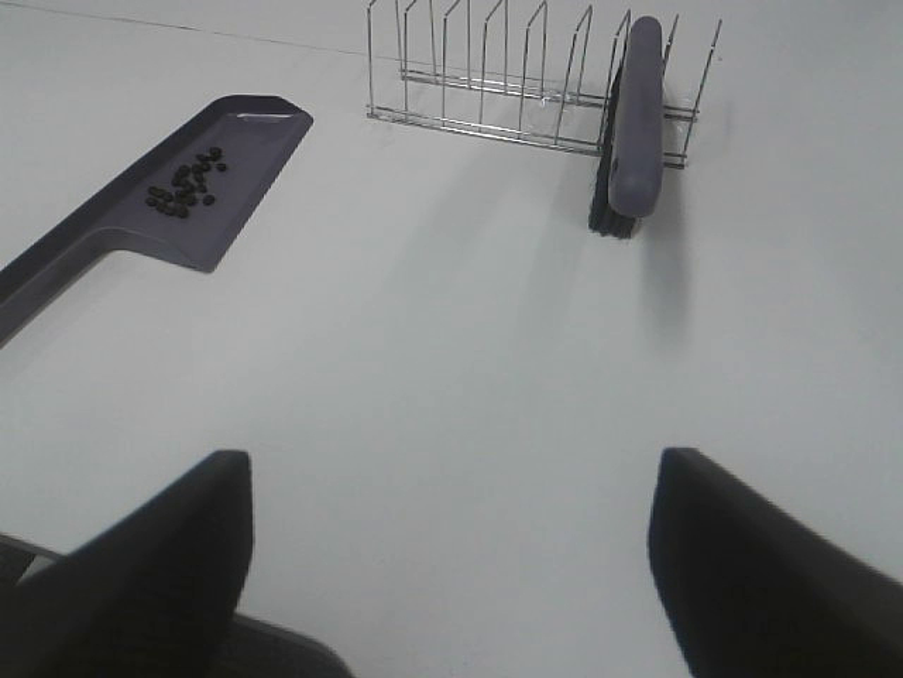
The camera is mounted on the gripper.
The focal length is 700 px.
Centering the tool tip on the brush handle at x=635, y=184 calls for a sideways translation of 10 cm to the right.
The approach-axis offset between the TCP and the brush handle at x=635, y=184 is 28 cm.
